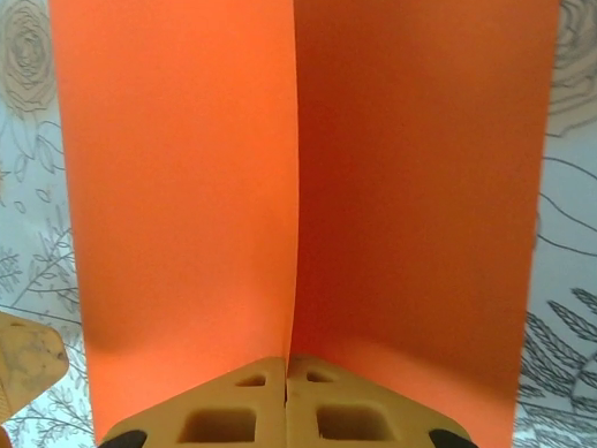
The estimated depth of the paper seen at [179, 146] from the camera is 0.115 meters.
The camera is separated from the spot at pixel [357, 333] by 0.105 meters.
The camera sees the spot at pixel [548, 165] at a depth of 0.082 meters.
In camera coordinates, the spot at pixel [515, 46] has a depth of 0.080 meters.
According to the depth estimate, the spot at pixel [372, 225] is 0.098 meters from the camera.
